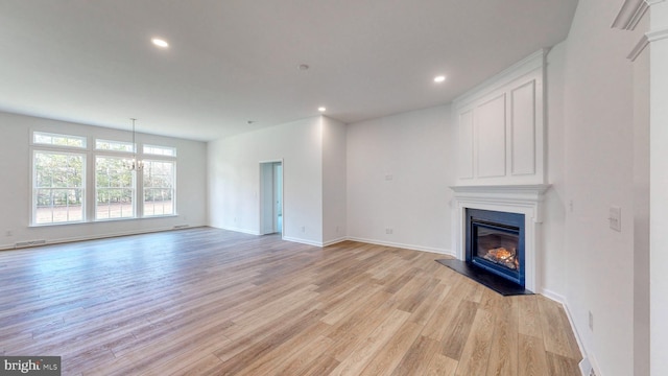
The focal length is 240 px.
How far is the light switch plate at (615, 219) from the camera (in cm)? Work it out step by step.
Edges: (615, 207), (615, 231)
Actual span: about 13.4 cm
Span in the image = 231 - 207 = 24 px
Depth = focal length * actual span / span in the image = 240 * 13.4 / 24 = 134.0 cm
